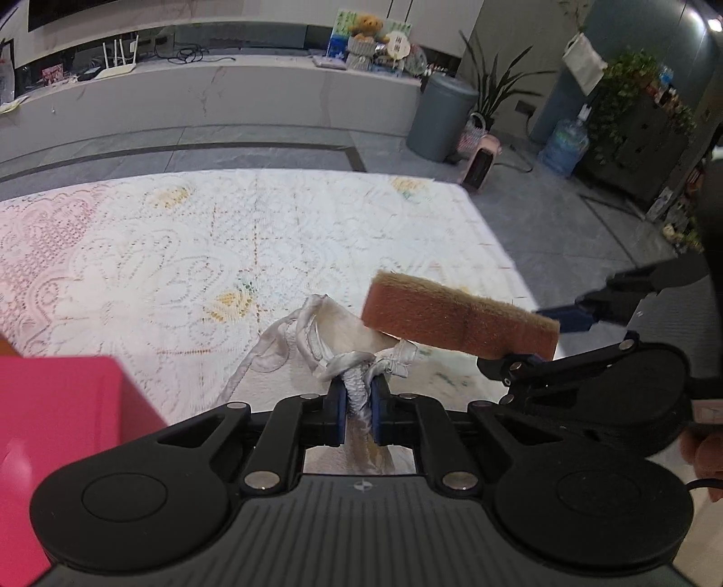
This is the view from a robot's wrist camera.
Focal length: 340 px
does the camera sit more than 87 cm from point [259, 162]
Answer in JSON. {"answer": true}
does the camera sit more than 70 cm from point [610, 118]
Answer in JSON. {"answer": true}
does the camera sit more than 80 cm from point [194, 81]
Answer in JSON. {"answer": true}
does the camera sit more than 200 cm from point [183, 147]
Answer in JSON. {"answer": false}
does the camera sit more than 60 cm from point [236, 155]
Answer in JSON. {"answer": true}
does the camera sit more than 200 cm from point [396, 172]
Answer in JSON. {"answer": false}
